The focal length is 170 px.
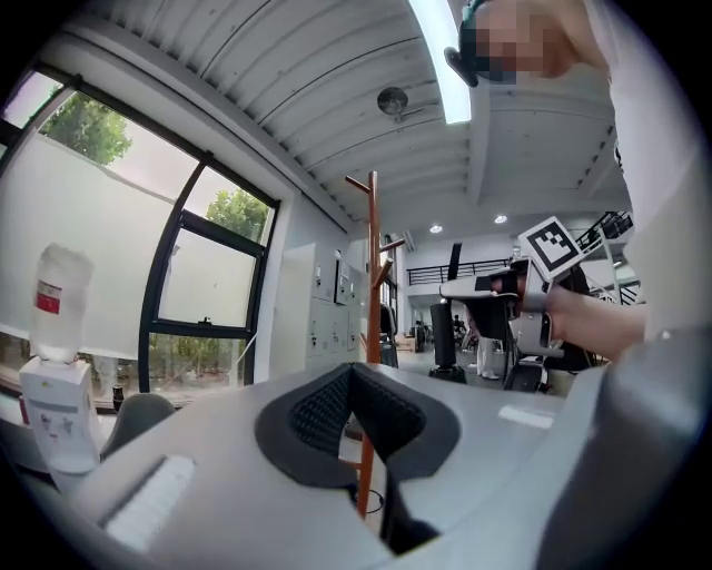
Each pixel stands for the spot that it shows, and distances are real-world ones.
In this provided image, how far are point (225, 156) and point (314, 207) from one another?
119.4 cm

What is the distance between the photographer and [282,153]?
139.8cm

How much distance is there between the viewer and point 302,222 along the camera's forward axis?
1867 mm

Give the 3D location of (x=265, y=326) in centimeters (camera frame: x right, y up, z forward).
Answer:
(-82.2, -40.6, 141.8)

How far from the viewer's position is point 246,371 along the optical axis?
1.379 metres

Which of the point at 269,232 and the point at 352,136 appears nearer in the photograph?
the point at 352,136

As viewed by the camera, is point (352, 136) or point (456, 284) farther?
point (352, 136)

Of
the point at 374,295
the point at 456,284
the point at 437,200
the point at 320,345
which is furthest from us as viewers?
the point at 437,200

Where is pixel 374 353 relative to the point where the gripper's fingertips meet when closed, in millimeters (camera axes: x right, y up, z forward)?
(40, -117, 275)

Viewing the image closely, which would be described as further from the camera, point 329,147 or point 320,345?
point 329,147

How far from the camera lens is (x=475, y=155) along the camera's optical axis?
1.267 m

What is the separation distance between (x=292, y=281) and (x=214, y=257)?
0.729m

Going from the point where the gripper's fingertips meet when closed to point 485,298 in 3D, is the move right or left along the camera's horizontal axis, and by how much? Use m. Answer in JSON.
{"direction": "right", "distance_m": 0.162}

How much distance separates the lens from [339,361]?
4.980 ft

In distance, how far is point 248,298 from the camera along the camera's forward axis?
1.480 m

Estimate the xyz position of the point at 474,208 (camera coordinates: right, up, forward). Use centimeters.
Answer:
(168.6, 104.4, 195.9)

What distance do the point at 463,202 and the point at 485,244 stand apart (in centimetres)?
481.8

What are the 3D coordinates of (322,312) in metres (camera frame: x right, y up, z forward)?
(-0.265, -0.240, 1.341)

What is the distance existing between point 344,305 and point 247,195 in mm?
1570

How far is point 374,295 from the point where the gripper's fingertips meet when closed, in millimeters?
311

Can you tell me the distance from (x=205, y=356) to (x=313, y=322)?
1004 millimetres

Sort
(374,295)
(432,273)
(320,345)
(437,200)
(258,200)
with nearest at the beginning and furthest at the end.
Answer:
(374,295), (320,345), (258,200), (437,200), (432,273)

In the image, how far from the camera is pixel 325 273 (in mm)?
1420

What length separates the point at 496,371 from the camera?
7.335 ft

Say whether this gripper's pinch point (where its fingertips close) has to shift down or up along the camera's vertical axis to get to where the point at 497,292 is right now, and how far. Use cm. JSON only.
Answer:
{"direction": "up", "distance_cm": 4.2}

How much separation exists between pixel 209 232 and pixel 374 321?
5.030 ft

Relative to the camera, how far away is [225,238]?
1244 millimetres
